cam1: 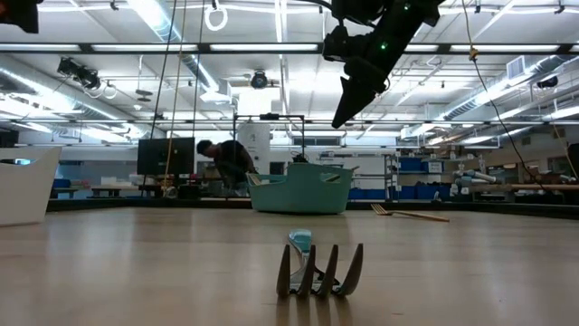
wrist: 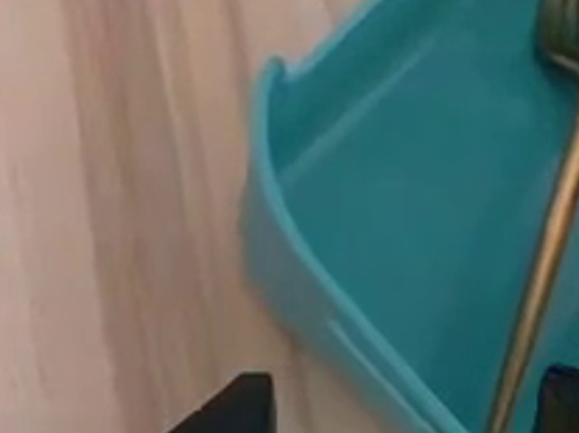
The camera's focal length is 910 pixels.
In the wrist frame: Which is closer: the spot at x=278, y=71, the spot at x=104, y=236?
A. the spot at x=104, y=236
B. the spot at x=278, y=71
B. the spot at x=278, y=71
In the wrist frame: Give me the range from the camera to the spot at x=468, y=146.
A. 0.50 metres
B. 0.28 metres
B. 0.28 metres
